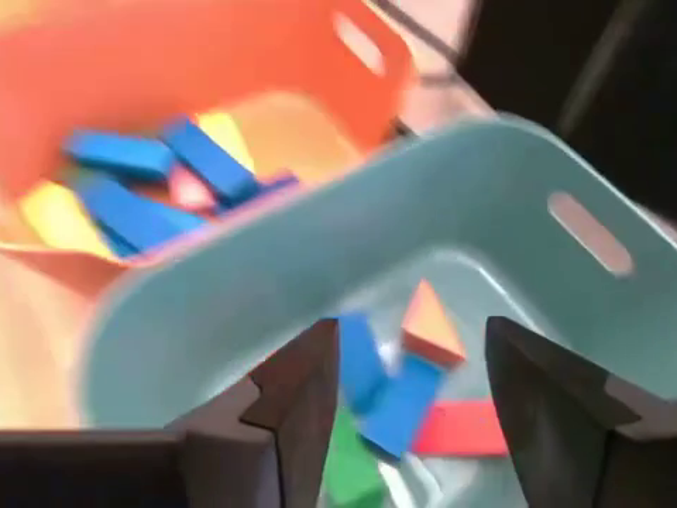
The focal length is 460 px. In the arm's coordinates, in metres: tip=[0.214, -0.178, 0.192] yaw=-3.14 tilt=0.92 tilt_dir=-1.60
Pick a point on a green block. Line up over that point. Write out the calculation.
Green block: at (356, 487)
Going straight down, the gripper lands at: (373, 459)
Error right in the picture ≈ -0.011 m
Error up in the picture ≈ -0.018 m
Picture right, in the arm's axes = (cos(yaw), sin(yaw)) = (cos(-3.14), sin(-3.14)) = (-1.000, -0.002)
Picture up, in the arm's axes = (-sin(yaw), cos(yaw)) = (0.002, -1.000)
Move = error right × picture right + error up × picture up = -0.011 × (-1.000, -0.002) + (-0.018) × (0.002, -1.000) = (0.011, 0.018) m
Target = tip + move = (0.214, -0.178) + (0.011, 0.018) = (0.225, -0.160) m
Length of the move = √(0.011² + 0.018²) = 0.021 m
Lined up before moving (within 0.02 m)? 0.021 ≥ 0.02, so no
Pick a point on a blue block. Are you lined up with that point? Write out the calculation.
Blue block: at (392, 421)
Going straight down, the gripper lands at: (373, 459)
Error right in the picture ≈ 0.010 m
Error up in the picture ≈ 0.020 m
Picture right, in the arm's axes = (cos(yaw), sin(yaw)) = (cos(-3.14), sin(-3.14)) = (-1.000, -0.002)
Picture up, in the arm's axes = (-sin(yaw), cos(yaw)) = (0.002, -1.000)
Move = error right × picture right + error up × picture up = 0.010 × (-1.000, -0.002) + 0.020 × (0.002, -1.000) = (-0.010, -0.020) m
Target = tip + move = (0.214, -0.178) + (-0.010, -0.020) = (0.204, -0.198) m
Length of the move = √((-0.010)² + (-0.020)²) = 0.022 m
Lined up (within 0.02 m)? 0.022 ≥ 0.02, so no
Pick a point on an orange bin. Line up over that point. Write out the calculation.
Orange bin: at (127, 64)
Going straight down, the gripper lands at: (373, 459)
Error right in the picture ≈ -0.188 m
Error up in the picture ≈ 0.258 m
Picture right, in the arm's axes = (cos(yaw), sin(yaw)) = (cos(-3.14), sin(-3.14)) = (-1.000, -0.002)
Picture up, in the arm's axes = (-sin(yaw), cos(yaw)) = (0.002, -1.000)
Move = error right × picture right + error up × picture up = -0.188 × (-1.000, -0.002) + 0.258 × (0.002, -1.000) = (0.189, -0.258) m
Target = tip + move = (0.214, -0.178) + (0.189, -0.258) = (0.403, -0.436) m
Length of the move = √(0.189² + (-0.258)²) = 0.320 m
Lined up before moving (within 0.02 m)? 0.320 ≥ 0.02, so no
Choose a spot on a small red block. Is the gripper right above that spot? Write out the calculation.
Small red block: at (461, 429)
Going straight down, the gripper lands at: (373, 459)
Error right in the picture ≈ 0.053 m
Error up in the picture ≈ 0.018 m
Picture right, in the arm's axes = (cos(yaw), sin(yaw)) = (cos(-3.14), sin(-3.14)) = (-1.000, -0.002)
Picture up, in the arm's axes = (-sin(yaw), cos(yaw)) = (0.002, -1.000)
Move = error right × picture right + error up × picture up = 0.053 × (-1.000, -0.002) + 0.018 × (0.002, -1.000) = (-0.053, -0.018) m
Target = tip + move = (0.214, -0.178) + (-0.053, -0.018) = (0.161, -0.196) m
Length of the move = √((-0.053)² + (-0.018)²) = 0.056 m
Lined up (within 0.02 m)? 0.056 ≥ 0.02, so no
